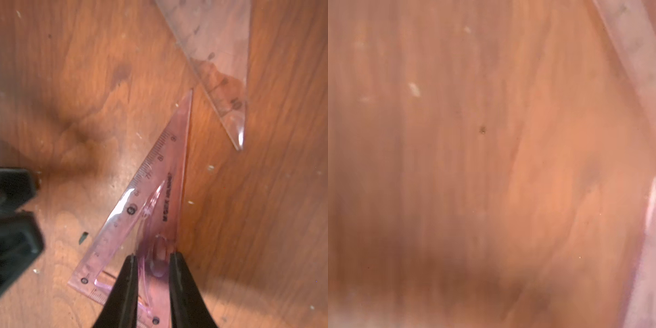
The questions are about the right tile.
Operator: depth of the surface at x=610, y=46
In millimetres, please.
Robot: The depth is 115 mm.
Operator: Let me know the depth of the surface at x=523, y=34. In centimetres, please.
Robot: The camera is 10.0 cm from the surface at x=523, y=34.
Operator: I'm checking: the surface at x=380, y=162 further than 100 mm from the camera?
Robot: Nope.
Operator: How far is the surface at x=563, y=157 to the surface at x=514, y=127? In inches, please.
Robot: Roughly 0.6 in in a straight line.
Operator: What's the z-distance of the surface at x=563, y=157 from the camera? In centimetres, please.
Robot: About 10.8 cm from the camera.
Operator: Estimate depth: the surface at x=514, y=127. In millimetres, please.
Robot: That's 100 mm.
